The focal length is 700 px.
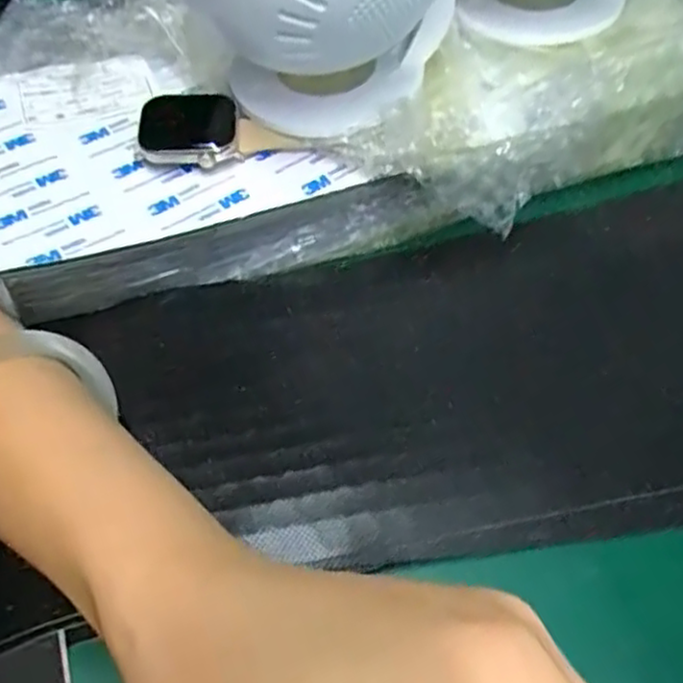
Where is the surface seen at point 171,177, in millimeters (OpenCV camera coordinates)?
(-71, -69, 289)

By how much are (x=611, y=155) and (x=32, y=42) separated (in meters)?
0.275

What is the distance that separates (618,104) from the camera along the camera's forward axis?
0.305 metres

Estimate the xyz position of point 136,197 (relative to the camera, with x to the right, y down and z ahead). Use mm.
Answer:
(-84, -59, 284)

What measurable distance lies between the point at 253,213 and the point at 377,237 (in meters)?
0.059

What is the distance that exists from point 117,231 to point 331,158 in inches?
3.66

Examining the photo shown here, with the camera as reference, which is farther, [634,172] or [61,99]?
[634,172]

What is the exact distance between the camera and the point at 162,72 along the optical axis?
32.9 cm

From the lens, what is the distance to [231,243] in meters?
0.287

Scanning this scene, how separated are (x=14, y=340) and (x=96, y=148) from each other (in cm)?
12.4

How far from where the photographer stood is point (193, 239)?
27.8cm

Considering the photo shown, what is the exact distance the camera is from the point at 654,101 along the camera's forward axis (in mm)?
308

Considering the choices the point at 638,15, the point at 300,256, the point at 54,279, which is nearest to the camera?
the point at 54,279

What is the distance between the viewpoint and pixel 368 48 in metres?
0.262

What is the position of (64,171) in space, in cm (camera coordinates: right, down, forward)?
(-11.7, -7.2, 29.2)

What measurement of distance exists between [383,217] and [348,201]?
1.9 cm

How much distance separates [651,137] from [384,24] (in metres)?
0.146

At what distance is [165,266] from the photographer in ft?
0.927

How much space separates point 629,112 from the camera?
1.011 feet

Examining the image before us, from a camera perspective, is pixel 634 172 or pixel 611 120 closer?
pixel 611 120

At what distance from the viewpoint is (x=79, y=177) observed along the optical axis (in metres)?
0.290

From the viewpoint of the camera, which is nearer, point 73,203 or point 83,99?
point 73,203

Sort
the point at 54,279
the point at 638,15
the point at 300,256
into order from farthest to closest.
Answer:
the point at 638,15 → the point at 300,256 → the point at 54,279
